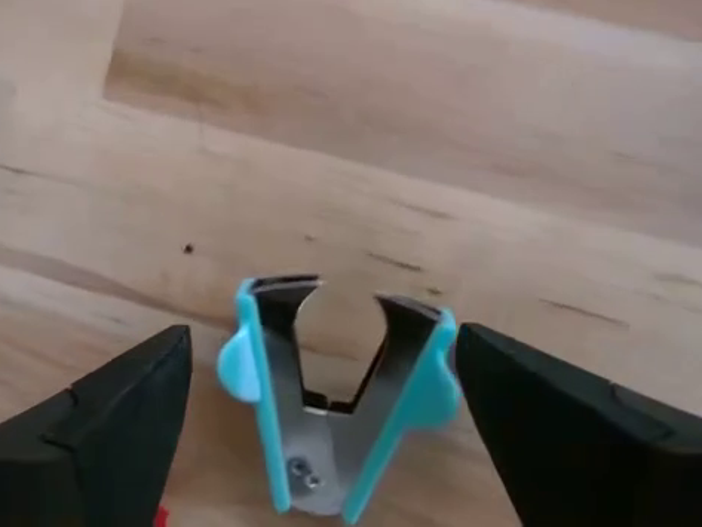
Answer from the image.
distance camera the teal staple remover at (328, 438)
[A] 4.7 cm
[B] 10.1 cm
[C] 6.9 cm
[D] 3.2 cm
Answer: [B] 10.1 cm
